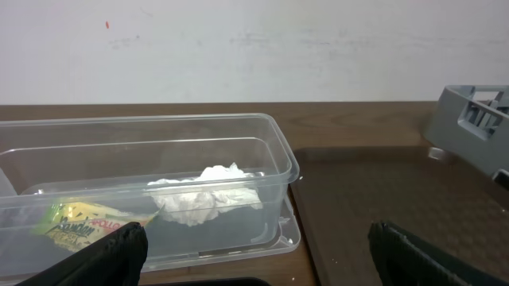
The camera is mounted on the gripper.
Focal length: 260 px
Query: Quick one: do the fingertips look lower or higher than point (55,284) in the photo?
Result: The fingertips are higher in the photo.
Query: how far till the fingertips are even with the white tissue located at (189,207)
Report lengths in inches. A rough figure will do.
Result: Around 4 in forward.
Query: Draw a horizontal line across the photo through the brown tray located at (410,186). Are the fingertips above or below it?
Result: The fingertips appear below the brown tray located at (410,186) in the photo.
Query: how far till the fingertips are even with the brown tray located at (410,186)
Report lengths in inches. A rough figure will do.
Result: Around 9 in forward.
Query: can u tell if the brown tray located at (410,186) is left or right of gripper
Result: My answer: right.
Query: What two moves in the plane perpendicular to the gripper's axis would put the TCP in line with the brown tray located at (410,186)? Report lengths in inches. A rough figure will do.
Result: In the gripper's own frame, pointing the fingers straight at the brown tray located at (410,186) calls for a shift of 9 in to the right and 6 in down.
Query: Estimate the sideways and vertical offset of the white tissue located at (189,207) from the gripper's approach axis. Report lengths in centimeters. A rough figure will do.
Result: It's 6 cm to the left and 8 cm down in the gripper's frame.
